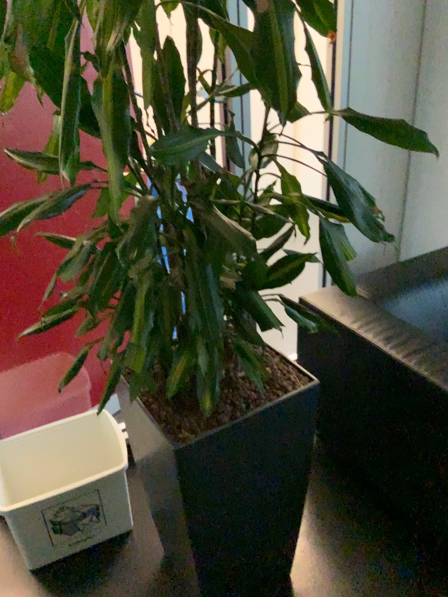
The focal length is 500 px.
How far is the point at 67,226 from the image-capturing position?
5.60ft

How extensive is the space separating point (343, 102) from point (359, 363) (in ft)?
3.50

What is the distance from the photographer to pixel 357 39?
1.87m

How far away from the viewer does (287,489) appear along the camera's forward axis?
4.43 feet

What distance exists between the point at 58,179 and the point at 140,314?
871 millimetres

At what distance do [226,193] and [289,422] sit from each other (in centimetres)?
58

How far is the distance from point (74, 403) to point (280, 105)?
1702mm

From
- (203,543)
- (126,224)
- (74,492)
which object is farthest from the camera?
(74,492)

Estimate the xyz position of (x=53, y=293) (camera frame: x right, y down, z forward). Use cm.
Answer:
(-50, 1, 146)

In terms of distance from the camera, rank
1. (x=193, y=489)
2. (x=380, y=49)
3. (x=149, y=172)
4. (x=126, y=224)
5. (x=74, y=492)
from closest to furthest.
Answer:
1. (x=126, y=224)
2. (x=149, y=172)
3. (x=193, y=489)
4. (x=74, y=492)
5. (x=380, y=49)

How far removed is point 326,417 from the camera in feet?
6.09

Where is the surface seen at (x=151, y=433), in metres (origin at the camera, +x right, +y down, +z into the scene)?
(-0.17, 0.33, 1.18)

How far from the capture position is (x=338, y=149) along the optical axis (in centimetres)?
196

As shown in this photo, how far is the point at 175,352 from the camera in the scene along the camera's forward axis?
1.07m

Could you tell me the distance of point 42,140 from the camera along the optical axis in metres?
1.29

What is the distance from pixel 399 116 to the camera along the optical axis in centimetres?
207

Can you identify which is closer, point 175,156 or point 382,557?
point 175,156

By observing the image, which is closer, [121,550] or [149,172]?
[149,172]

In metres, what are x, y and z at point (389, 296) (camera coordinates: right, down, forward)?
(0.60, 0.02, 1.80)

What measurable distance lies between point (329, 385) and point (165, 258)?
97 cm

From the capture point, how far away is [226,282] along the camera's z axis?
0.98 metres

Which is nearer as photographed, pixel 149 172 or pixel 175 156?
pixel 175 156

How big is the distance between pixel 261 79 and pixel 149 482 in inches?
43.1
